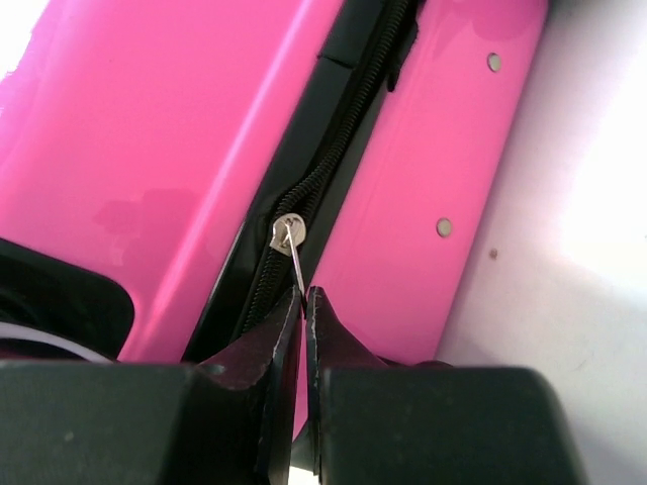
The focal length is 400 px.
> Need to know the nearer one: the surface at (x=66, y=255) or the surface at (x=356, y=50). Tell me briefly.
The surface at (x=66, y=255).
> how far is it the surface at (x=270, y=277) to the slider located at (x=287, y=230)
Roughly is fine. Tell me briefly.
19 mm
> The surface at (x=264, y=84) and the surface at (x=453, y=135): which one is nearer to the camera? Tell me briefly.
Closer: the surface at (x=264, y=84)
> At what distance from the camera does the slider located at (x=287, y=230) appear? Roughly is fine. Answer in a sentence.
I'd estimate 153 mm.
> depth of the surface at (x=461, y=306)
Roughly is fine. Tell me briefly.
Depth: 224 mm.
> How far away does the surface at (x=270, y=277) sit from the point where this was shot? Roughly is fine. Answer in a sentence.
I'd estimate 154 mm.
